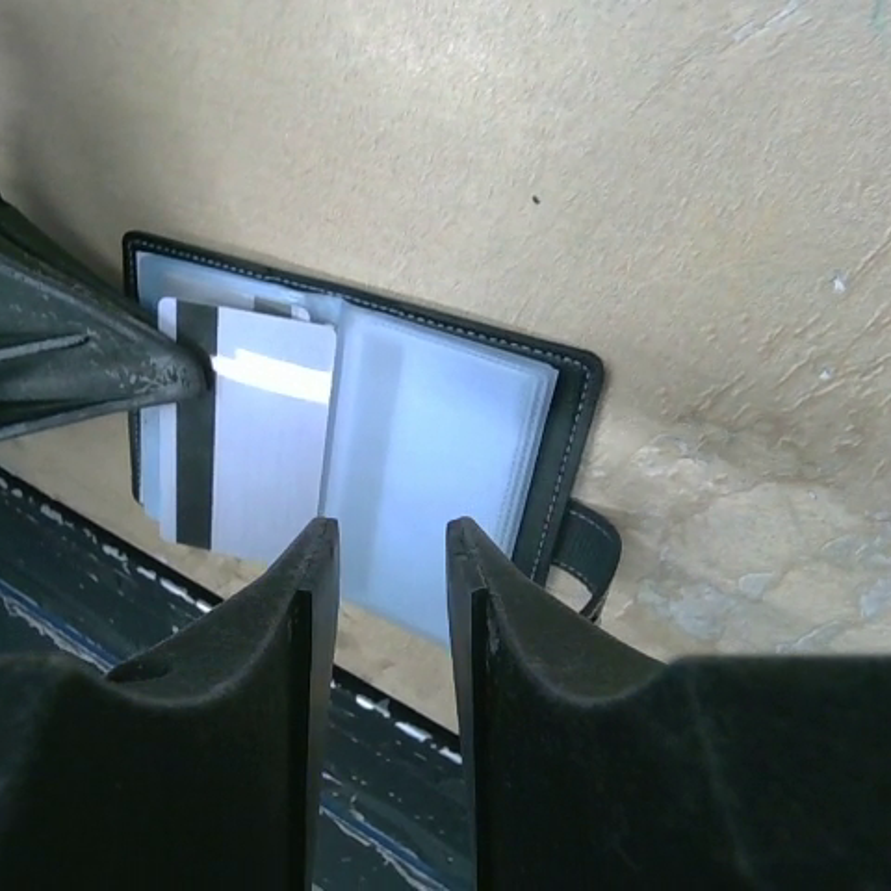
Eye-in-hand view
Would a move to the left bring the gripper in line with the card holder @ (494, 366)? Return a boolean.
false
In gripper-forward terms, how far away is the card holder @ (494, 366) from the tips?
around 0.054 m
